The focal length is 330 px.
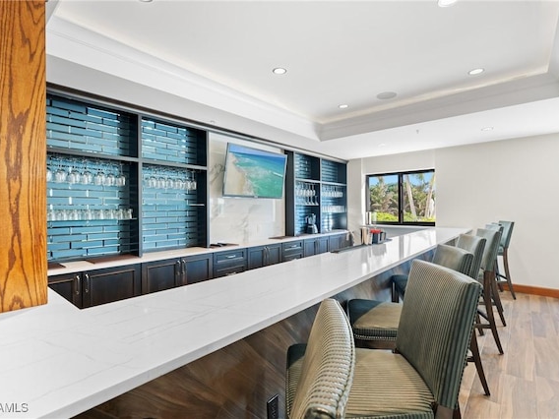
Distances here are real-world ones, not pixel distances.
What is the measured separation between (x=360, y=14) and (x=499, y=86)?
2045 millimetres

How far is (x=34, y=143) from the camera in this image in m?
1.18

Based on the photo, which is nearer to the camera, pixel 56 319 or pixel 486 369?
pixel 56 319

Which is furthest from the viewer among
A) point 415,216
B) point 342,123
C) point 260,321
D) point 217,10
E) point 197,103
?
point 415,216

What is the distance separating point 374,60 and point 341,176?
13.3ft

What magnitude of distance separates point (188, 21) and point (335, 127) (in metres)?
2.85

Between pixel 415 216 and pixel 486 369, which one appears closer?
pixel 486 369

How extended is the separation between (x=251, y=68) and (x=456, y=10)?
5.47ft

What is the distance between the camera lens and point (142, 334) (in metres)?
0.87

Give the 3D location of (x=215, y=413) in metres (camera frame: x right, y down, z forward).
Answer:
(-0.22, 0.70, 1.11)

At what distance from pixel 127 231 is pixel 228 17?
2.24m

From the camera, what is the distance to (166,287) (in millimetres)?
3266

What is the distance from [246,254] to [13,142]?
312 centimetres

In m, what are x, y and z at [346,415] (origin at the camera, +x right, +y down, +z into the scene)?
(0.20, 0.60, 0.96)

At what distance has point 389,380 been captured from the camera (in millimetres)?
1112

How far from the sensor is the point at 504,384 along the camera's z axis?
2.39 m

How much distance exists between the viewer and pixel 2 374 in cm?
67

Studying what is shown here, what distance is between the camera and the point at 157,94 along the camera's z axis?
114 inches

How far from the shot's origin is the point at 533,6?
7.31ft

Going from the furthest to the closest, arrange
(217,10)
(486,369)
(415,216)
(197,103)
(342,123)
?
(415,216) > (342,123) > (197,103) > (486,369) > (217,10)

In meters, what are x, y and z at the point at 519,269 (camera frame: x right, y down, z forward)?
(3.62, 0.91, 5.01)

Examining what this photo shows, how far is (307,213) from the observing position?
5997 mm

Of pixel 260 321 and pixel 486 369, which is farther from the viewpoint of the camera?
pixel 486 369
